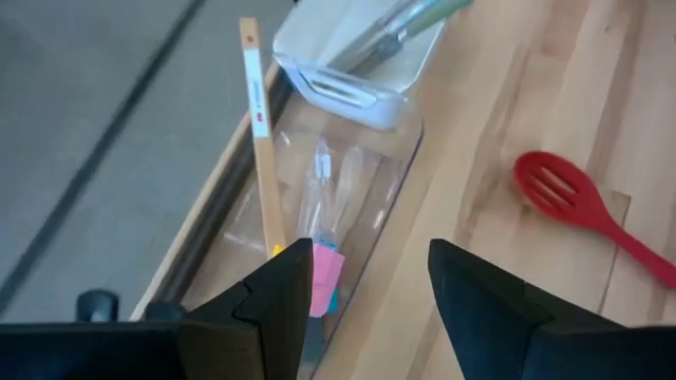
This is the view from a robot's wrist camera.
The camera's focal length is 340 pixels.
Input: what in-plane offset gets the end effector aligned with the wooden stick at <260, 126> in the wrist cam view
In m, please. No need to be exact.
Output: left: 0.08 metres / up: 0.01 metres
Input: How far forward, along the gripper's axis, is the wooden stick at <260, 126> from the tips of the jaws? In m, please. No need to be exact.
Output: around 0.20 metres
